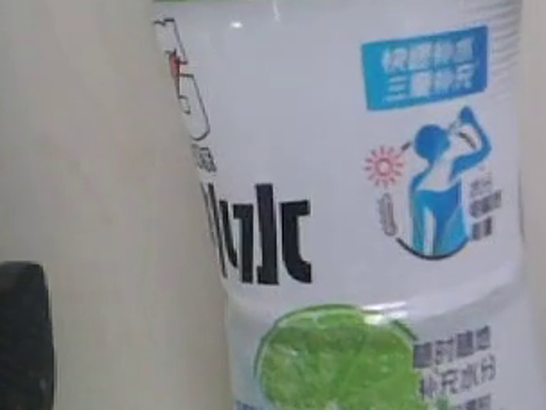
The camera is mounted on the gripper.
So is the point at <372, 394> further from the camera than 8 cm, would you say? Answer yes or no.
Yes
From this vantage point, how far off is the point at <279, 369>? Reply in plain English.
The point at <279, 369> is at a depth of 15.2 cm.
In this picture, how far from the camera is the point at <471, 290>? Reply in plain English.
Along the camera's viewing axis, the point at <471, 290> is 14.6 cm out.
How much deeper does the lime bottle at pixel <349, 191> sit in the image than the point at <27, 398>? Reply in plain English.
With the point at <27, 398> set to zero depth, the lime bottle at pixel <349, 191> sits at 2.3 cm.
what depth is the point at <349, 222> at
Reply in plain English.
The estimated depth of the point at <349, 222> from the camera is 13.9 cm.
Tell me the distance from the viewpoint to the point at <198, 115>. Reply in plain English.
From the look of it, the point at <198, 115> is 14.5 cm from the camera.
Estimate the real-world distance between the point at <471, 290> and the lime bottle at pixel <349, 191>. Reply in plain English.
From the point at <471, 290> to the lime bottle at pixel <349, 191> it is 2.7 cm.
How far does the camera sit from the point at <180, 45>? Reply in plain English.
The point at <180, 45> is at a depth of 14.2 cm.
